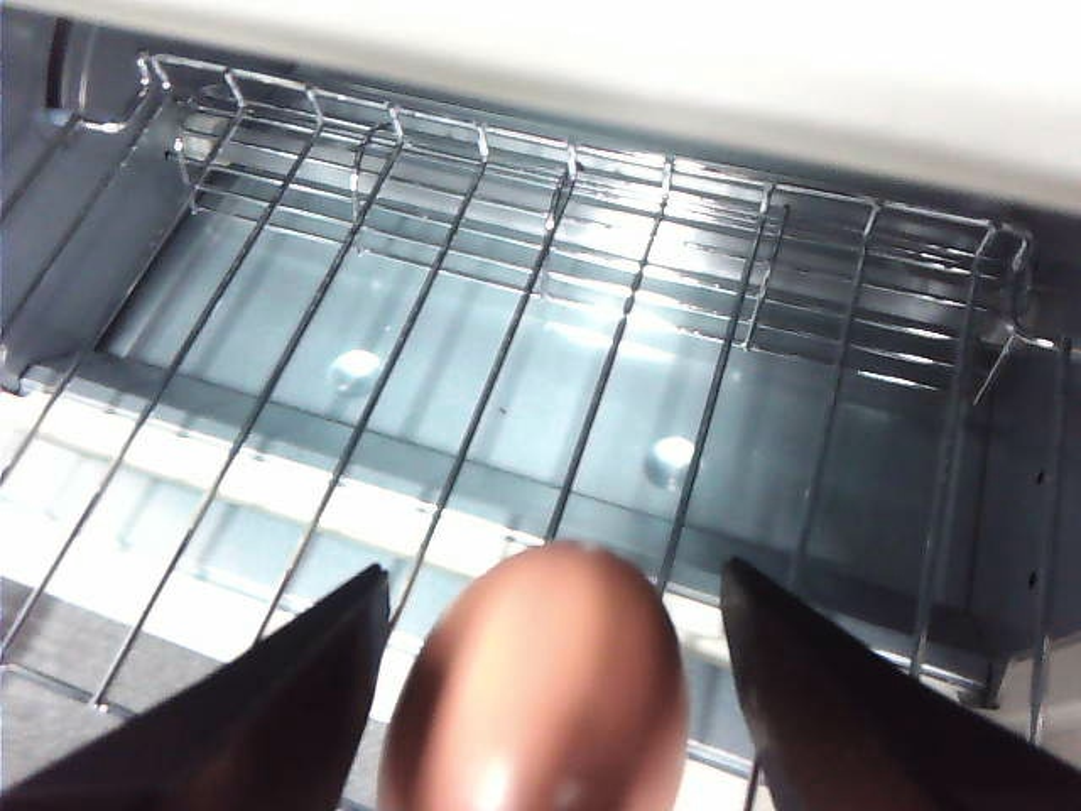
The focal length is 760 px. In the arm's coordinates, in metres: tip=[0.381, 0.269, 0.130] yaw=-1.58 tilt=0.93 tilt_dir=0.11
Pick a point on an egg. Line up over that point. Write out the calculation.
Egg: at (536, 686)
Going straight down, the gripper lands at: (560, 586)
Gap right in the picture ≈ -0.001 m
Gap up in the picture ≈ -0.019 m
Picture right, in the arm's axes = (cos(yaw), sin(yaw)) = (cos(-1.58), sin(-1.58)) = (-0.009, -1.000)
Picture up, in the arm's axes = (-sin(yaw), cos(yaw)) = (1.000, -0.009)
Move = gap right × picture right + gap up × picture up = -0.001 × (-0.009, -1.000) + (-0.019) × (1.000, -0.009) = (-0.019, 0.001) m
Goal = tip + move = (0.381, 0.269) + (-0.019, 0.001) = (0.362, 0.270) m
Distance to move = √((-0.019)² + 0.001²) = 0.019 m
Lined up before the move (within 0.02 m)? 0.019 < 0.02, so yes
